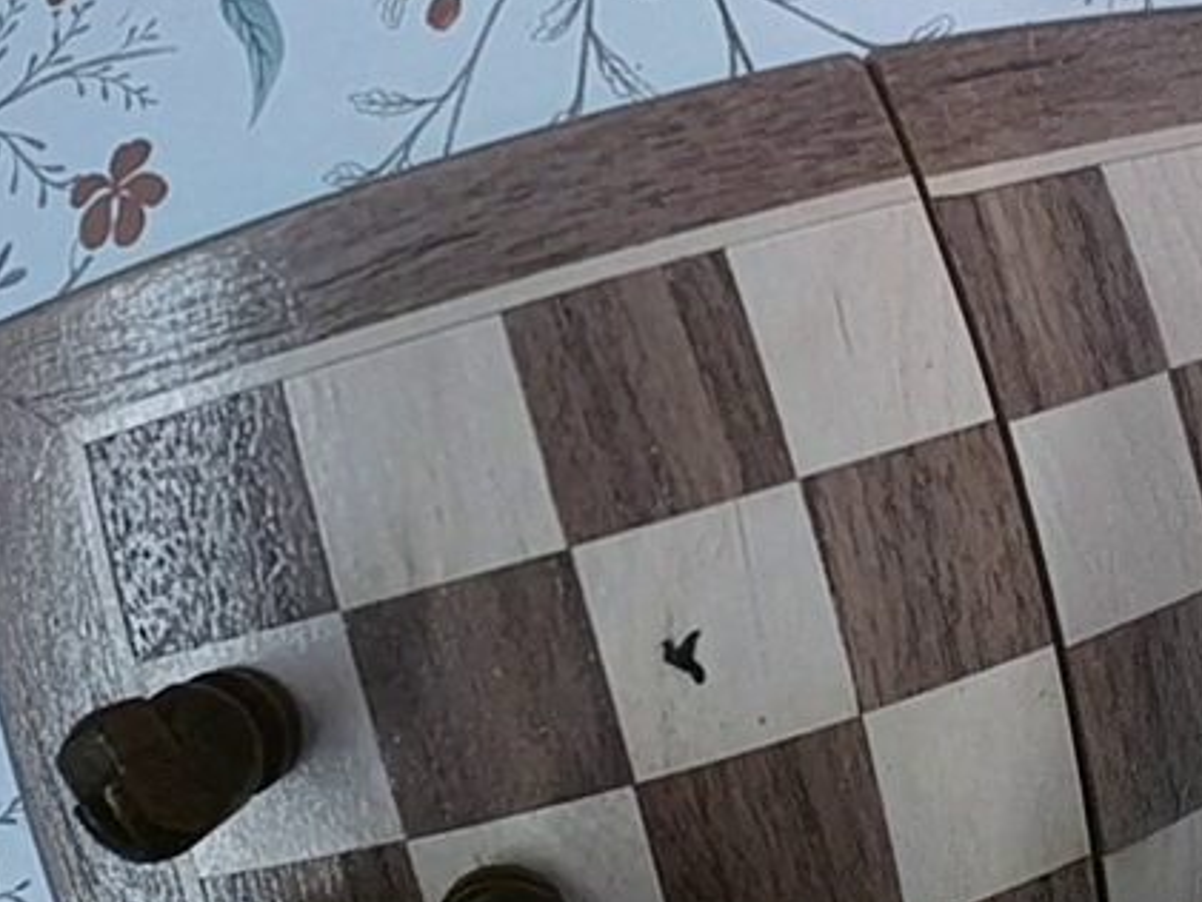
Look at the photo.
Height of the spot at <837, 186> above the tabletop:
0.026 m
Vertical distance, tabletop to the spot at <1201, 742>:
0.026 m
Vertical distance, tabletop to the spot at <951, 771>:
0.026 m
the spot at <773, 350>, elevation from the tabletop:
0.026 m
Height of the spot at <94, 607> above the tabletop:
0.025 m
